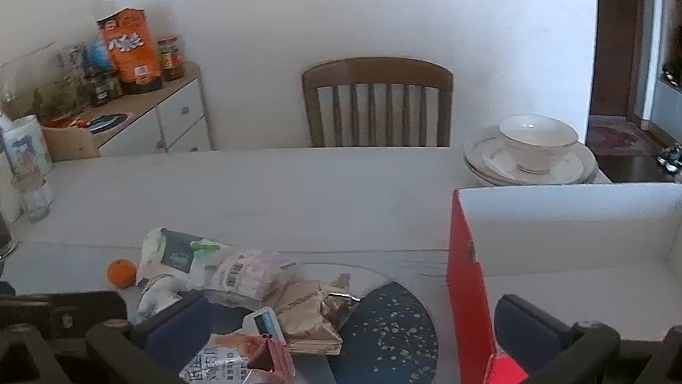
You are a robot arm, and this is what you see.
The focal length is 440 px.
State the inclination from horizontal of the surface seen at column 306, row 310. 27°
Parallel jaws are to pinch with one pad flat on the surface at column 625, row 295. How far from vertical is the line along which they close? 1°
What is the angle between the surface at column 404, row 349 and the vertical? 89°
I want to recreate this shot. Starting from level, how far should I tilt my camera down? 28°
